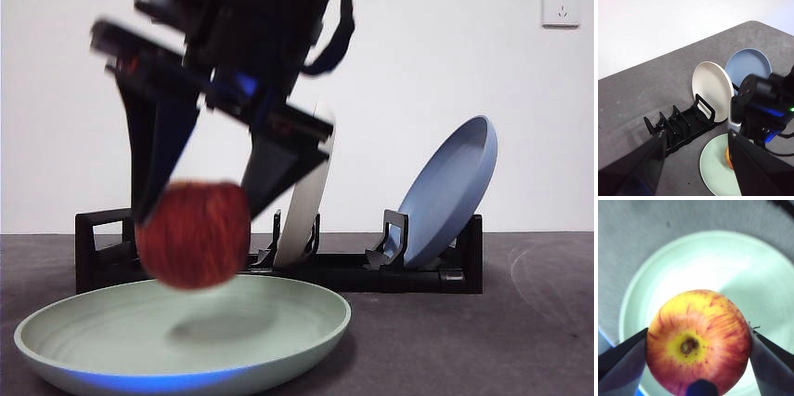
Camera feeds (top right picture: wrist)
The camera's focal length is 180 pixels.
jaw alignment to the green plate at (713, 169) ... 4.2 centimeters right, then 30.0 centimeters down
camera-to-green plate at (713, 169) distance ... 52.4 centimeters
